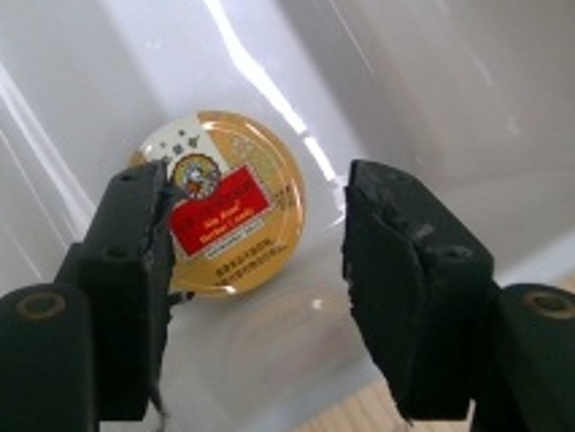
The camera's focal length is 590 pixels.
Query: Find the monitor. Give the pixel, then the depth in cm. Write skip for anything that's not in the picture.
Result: skip
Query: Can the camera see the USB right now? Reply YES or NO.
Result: NO.
